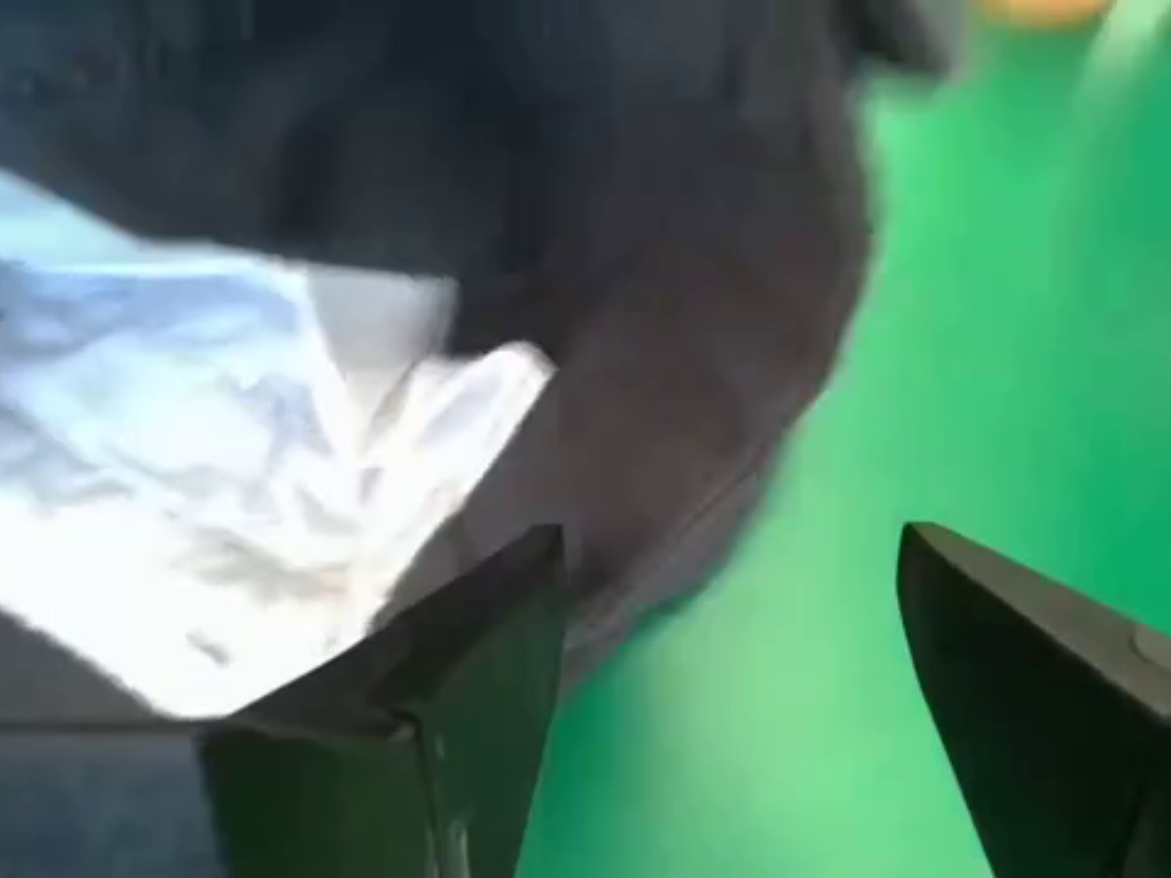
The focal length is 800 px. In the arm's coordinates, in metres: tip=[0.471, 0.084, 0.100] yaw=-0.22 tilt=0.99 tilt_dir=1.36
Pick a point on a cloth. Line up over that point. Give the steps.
Cloth: at (189, 442)
Going straight down, the gripper lands at: (696, 768)
Error right in the picture ≈ -0.148 m
Error up in the picture ≈ 0.086 m
Picture right, in the arm's axes = (cos(yaw), sin(yaw)) = (cos(-0.22), sin(-0.22)) = (0.976, -0.218)
Picture up, in the arm's axes = (-sin(yaw), cos(yaw)) = (0.218, 0.976)
Move = error right × picture right + error up × picture up = -0.148 × (0.976, -0.218) + 0.086 × (0.218, 0.976) = (-0.126, 0.116) m
Goal = tip + move = (0.471, 0.084) + (-0.126, 0.116) = (0.345, 0.200) m
Distance to move = √((-0.126)² + 0.116²) = 0.171 m
Lined up to begin with (within 0.02 m)? 0.171 ≥ 0.02, so no
